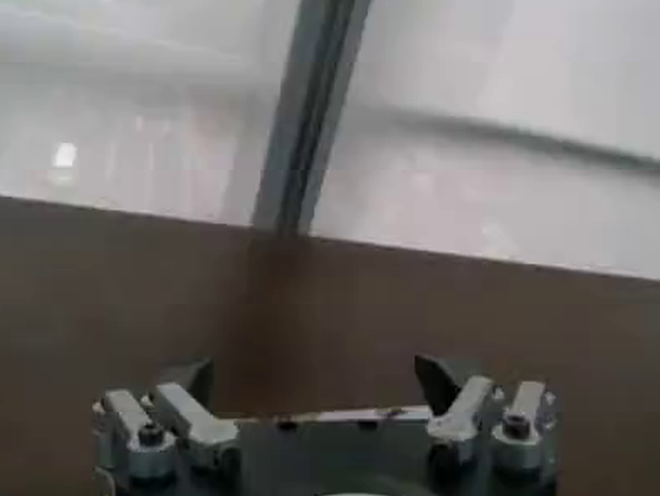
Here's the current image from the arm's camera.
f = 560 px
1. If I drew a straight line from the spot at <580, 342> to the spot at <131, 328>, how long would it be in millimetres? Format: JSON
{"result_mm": 481}
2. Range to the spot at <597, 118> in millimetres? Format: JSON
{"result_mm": 947}
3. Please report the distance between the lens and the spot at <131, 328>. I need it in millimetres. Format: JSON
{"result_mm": 462}
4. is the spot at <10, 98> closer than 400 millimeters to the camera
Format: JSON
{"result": false}
